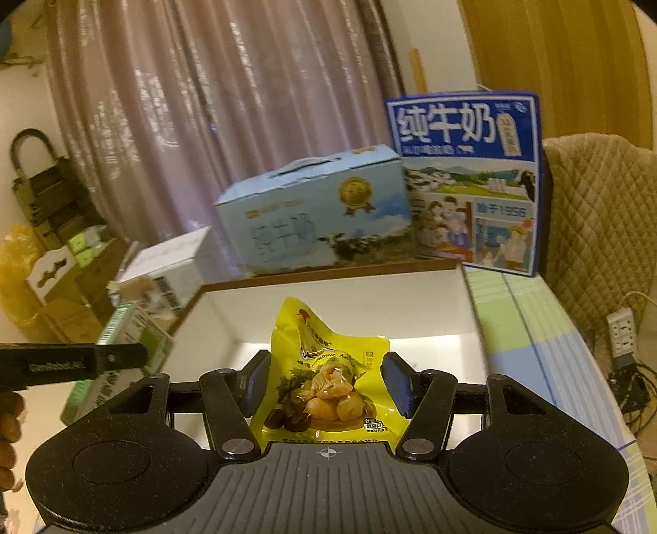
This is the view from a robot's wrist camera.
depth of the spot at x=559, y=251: 46.6 cm.
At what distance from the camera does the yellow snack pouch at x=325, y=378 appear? 13.0 cm.
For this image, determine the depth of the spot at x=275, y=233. 44.3 cm.
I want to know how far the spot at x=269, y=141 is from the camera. 121.0 cm.
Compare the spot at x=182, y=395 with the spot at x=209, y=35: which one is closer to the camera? The spot at x=182, y=395.
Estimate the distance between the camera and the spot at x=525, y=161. 32.2 cm.
